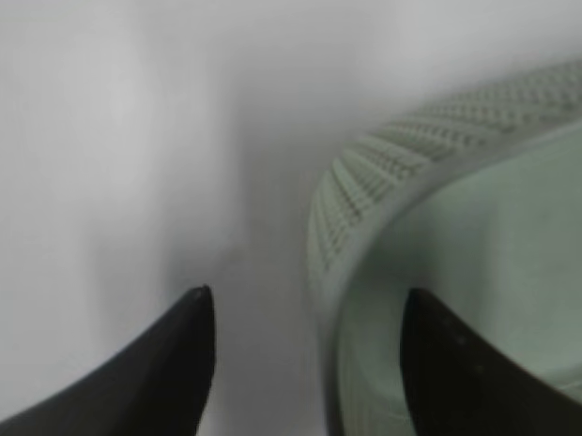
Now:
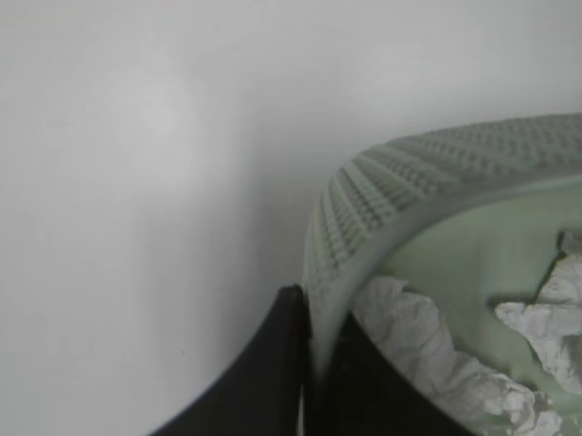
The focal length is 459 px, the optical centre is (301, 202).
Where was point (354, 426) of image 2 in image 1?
on the gripper
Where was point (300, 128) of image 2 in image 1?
[298, 112]
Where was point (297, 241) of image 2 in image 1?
[291, 264]
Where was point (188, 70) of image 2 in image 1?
[133, 26]
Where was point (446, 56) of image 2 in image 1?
[510, 8]
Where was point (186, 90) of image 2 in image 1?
[131, 55]
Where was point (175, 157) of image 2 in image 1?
[120, 151]
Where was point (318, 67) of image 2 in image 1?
[324, 23]
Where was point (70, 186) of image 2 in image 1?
out of view
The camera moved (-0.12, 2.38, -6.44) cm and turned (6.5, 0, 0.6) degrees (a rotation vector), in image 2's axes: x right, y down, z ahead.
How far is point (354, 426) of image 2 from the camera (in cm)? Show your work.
Match in image 1: it moves with the camera, so can't triangulate
Depth by eye ≈ 6.4 cm
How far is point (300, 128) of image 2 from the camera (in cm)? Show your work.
Match in image 1: (298, 112)
Lens distortion: small
Corrected for the turn = (298, 112) rotated by (-6.5, 0, -0.6) degrees = (297, 165)
Shift in y = 165 − 128 = 37 px
Pixels from centre = 165 − 202 = -37 px
Depth = (focal length × move down − pixels from centre × move ahead) / shift = (459 × 2.38 − (-37) × (-6.44)) / 37 = (1092.42 − 238.28) / 37 = 854.14 / 37 = 23.1 cm
